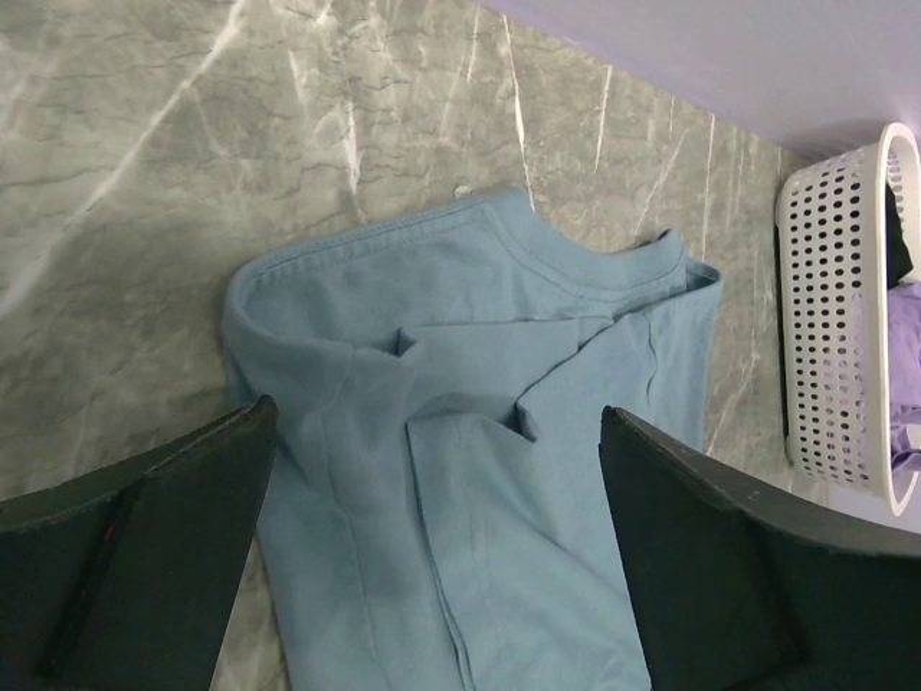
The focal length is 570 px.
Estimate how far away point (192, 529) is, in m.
0.10
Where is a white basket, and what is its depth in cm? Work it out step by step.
Location: (832, 202)
Endpoints: (848, 153), (848, 485)
Span in the image = 485 - 153 = 332 px
Actual span: about 29.8 cm
Distance from the camera = focal length * actual span / span in the image = 570 * 29.8 / 332 = 51.2 cm
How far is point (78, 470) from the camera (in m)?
0.14
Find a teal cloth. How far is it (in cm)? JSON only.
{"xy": [439, 353], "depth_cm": 23.0}
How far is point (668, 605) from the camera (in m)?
0.10
